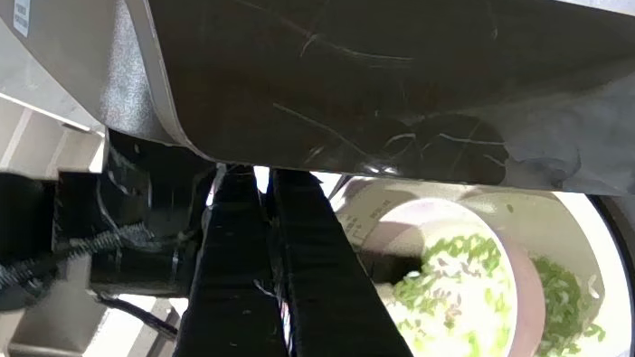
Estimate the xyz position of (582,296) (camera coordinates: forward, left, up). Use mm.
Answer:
(396, -166, -76)

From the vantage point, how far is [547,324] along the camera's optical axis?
406 mm

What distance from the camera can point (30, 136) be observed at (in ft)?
4.101

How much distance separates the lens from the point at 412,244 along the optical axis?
1.587ft

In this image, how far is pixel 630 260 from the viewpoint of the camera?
0.301 m

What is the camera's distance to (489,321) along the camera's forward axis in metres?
0.430

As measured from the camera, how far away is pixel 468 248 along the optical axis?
457mm

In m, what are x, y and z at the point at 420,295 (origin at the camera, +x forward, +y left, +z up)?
(0.484, -0.081, -0.095)

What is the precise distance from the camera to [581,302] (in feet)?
1.300

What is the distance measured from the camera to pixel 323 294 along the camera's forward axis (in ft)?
0.309

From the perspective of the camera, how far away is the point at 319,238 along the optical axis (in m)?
0.107

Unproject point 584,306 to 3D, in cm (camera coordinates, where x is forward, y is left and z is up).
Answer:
(39.3, -16.6, -8.2)
